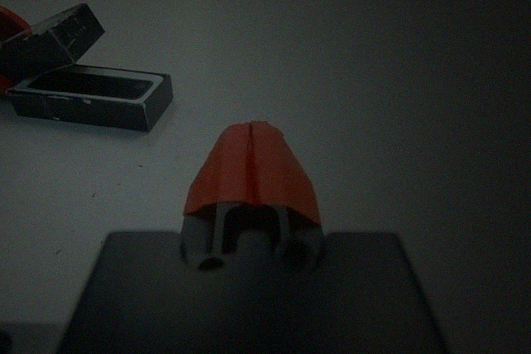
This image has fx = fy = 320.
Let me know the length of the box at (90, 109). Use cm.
10.7 cm.

